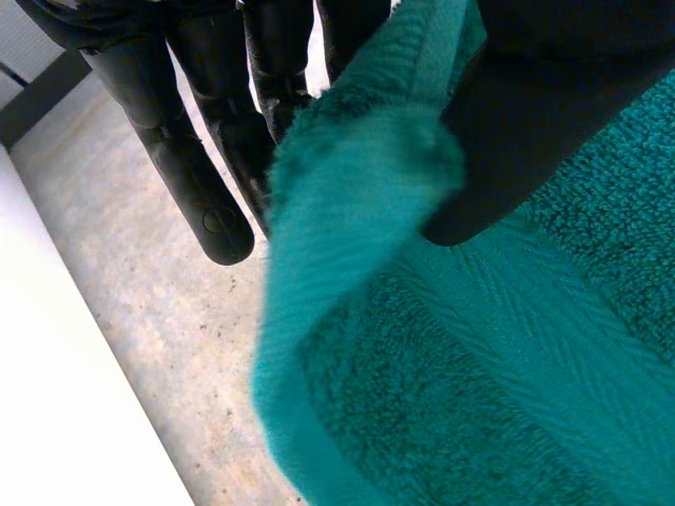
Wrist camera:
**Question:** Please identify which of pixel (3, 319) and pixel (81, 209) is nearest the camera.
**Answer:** Pixel (3, 319)

